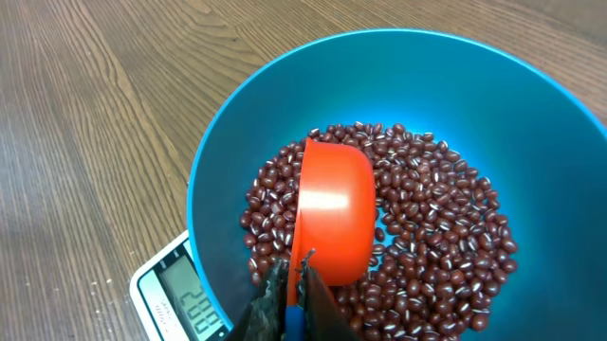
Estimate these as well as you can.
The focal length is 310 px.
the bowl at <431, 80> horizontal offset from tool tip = right 2.8 inches
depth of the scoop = 4.4 inches
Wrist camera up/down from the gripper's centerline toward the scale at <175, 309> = down
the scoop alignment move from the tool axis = right 0.5 inches, up 0.5 inches
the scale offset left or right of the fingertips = left 3.0 inches
